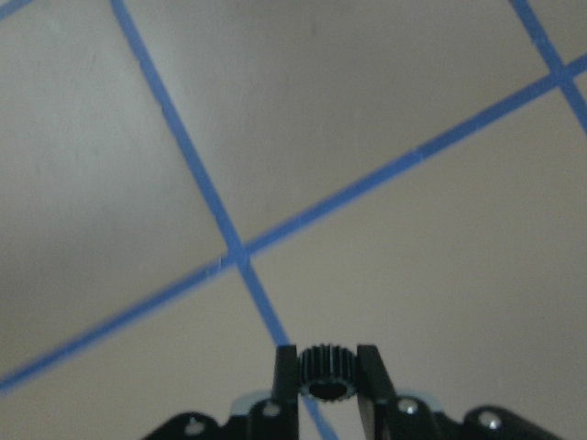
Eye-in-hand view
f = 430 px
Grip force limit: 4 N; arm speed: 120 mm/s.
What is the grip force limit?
4 N
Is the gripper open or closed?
The gripper is partly open, with its fingers closed around a small black part.
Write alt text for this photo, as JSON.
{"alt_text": "Wrist camera view of a robot gripper with a small black ridged part above a pale surface marked with blue lines"}
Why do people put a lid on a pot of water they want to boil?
A lid traps heat and steam, so the water boils faster.
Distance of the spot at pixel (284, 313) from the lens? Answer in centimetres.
29
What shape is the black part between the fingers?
Round with a ridged edge
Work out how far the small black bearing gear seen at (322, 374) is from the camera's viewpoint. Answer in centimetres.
14
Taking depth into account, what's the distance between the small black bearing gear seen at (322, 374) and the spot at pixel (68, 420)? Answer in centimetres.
25
